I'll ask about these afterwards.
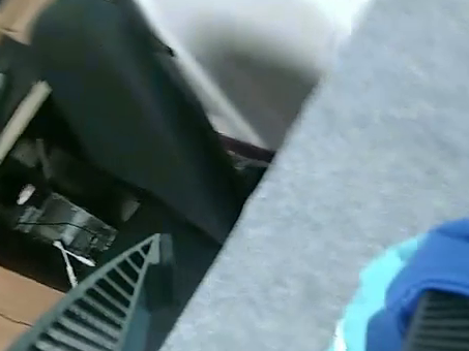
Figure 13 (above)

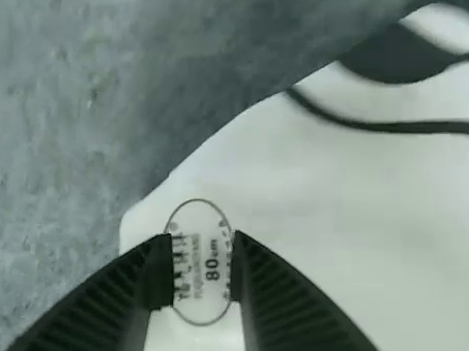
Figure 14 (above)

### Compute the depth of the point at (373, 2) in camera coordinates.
It's roughly 147 mm from the lens.

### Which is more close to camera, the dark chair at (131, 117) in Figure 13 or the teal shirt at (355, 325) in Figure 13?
Looks like the teal shirt.

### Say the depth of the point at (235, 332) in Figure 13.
403 mm, roughly.

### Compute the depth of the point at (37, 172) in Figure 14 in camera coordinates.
It's 162 mm away.

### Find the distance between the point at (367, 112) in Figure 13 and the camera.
Depth: 438 mm.

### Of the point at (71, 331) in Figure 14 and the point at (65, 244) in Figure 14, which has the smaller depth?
The point at (71, 331) in Figure 14, by the look of it.

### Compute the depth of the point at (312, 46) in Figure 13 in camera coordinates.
It's about 791 mm away.

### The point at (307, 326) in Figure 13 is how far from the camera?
The point at (307, 326) in Figure 13 sits about 374 mm away.

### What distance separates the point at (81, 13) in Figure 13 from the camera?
About 541 mm from the camera.

